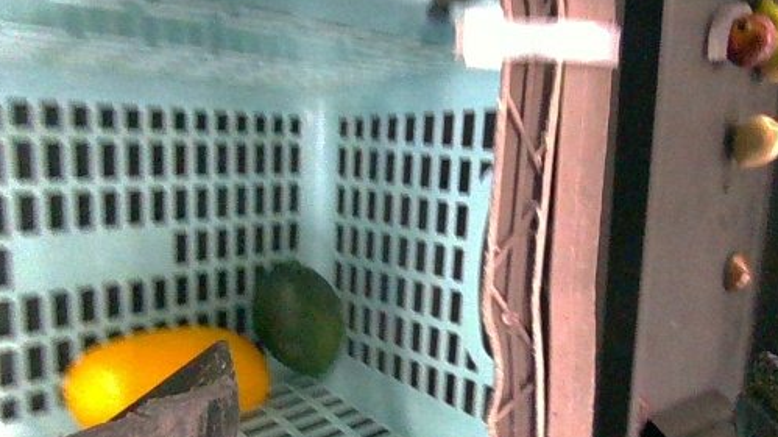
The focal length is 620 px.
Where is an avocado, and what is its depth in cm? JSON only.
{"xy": [297, 317], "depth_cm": 40.2}
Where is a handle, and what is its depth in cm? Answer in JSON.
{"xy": [562, 252], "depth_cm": 14.0}
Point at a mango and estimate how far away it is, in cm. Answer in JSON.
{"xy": [127, 369], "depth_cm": 34.5}
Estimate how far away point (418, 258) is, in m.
0.405
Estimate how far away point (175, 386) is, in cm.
8.9
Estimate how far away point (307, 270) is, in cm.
41.2
